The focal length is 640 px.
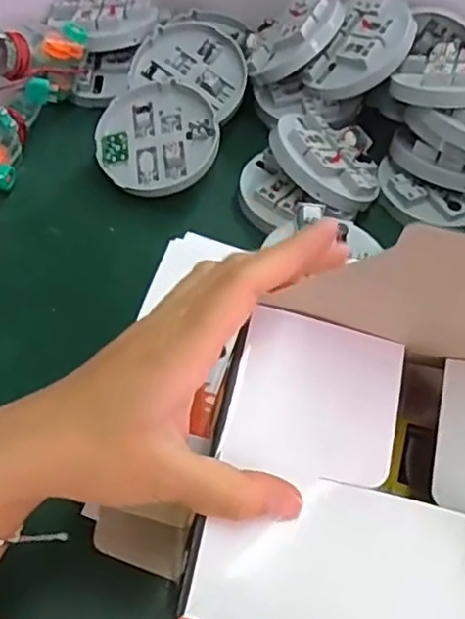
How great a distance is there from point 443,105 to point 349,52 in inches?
3.83

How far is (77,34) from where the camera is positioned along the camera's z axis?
0.573 metres

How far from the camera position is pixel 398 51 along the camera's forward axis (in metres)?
0.555

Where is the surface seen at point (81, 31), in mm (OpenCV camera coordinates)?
(-133, -243, 575)

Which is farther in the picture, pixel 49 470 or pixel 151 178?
pixel 151 178

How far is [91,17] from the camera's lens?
1.985 ft

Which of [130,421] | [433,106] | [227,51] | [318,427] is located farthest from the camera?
[227,51]

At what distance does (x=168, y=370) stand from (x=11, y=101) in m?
0.421

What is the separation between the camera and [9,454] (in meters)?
0.253

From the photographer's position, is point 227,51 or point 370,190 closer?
point 370,190

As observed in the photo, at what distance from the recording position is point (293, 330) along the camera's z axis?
0.964 feet

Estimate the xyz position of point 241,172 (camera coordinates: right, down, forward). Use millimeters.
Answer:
(8, -120, 573)

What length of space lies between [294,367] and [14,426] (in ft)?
0.405

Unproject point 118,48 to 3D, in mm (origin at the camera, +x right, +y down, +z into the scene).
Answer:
(-105, -241, 606)

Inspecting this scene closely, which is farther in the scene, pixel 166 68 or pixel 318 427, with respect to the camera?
pixel 166 68

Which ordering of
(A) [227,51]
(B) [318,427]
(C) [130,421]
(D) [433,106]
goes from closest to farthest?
(C) [130,421] → (B) [318,427] → (D) [433,106] → (A) [227,51]

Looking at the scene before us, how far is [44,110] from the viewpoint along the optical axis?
0.610 m

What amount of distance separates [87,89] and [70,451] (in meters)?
0.451

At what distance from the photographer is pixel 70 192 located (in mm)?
553

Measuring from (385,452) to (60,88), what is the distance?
1.530ft

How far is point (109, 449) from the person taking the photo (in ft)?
0.828

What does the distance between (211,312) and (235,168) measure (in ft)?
1.146

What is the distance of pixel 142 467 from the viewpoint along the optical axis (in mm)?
252
